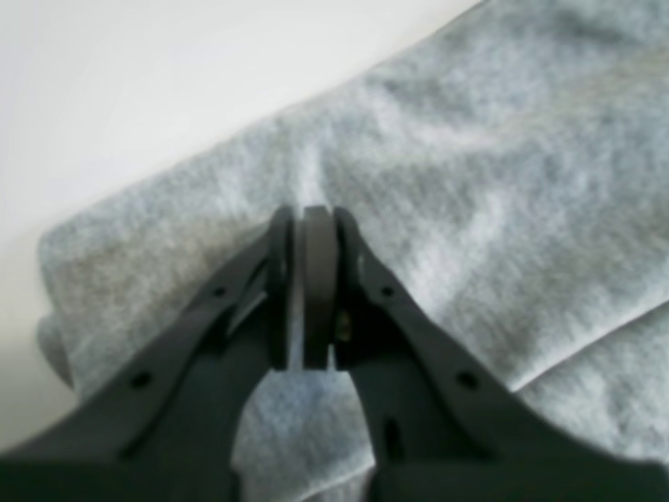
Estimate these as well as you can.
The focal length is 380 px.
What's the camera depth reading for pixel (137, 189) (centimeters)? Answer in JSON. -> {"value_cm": 13.1}
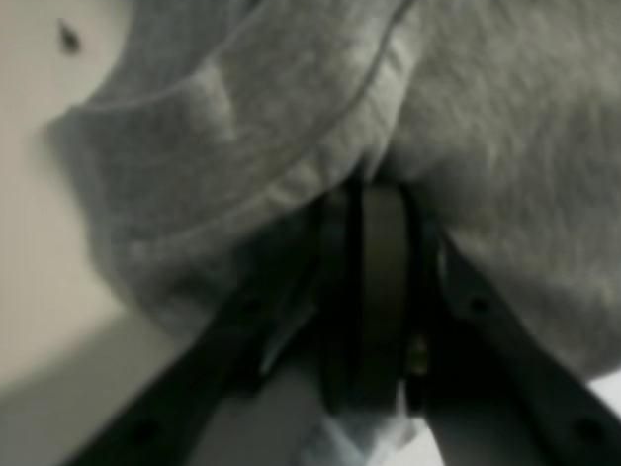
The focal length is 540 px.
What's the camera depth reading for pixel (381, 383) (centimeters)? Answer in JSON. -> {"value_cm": 9.6}
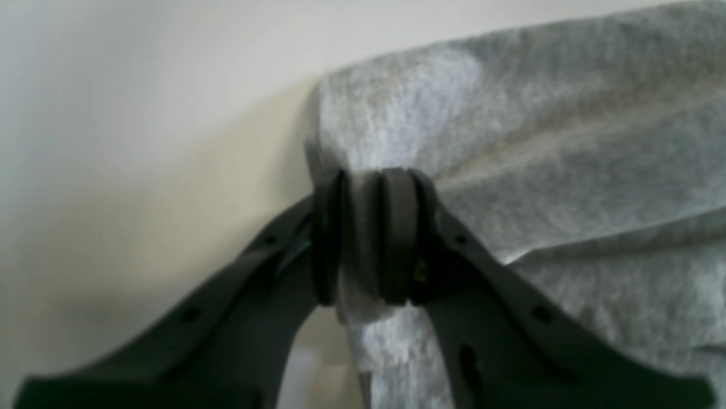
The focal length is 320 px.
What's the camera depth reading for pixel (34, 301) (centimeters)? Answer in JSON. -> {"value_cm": 20.6}
